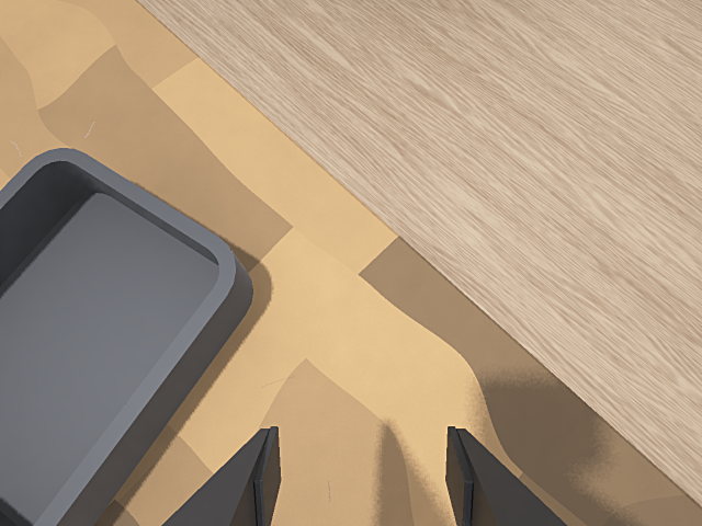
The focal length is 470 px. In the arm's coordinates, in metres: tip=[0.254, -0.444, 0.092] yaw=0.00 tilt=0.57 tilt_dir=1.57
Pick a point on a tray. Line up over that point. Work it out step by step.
Tray: at (98, 331)
Where the gripper would land: (361, 440)
Error right in the image ≈ -0.142 m
Error up in the image ≈ 0.056 m
Image right, in the arm's axes = (cos(yaw), sin(yaw)) = (cos(0.00), sin(0.00)) = (1.000, 0.000)
Image up, in the arm's axes = (-sin(yaw), cos(yaw)) = (0.000, 1.000)
Move = error right × image right + error up × image up = -0.142 × (1.000, 0.000) + 0.056 × (0.000, 1.000) = (-0.142, 0.056) m
Target = tip + move = (0.254, -0.444) + (-0.142, 0.056) = (0.112, -0.388) m
Distance to move = √((-0.142)² + 0.056²) = 0.153 m
Lined up already (within 0.02 m)? 0.153 ≥ 0.02, so no
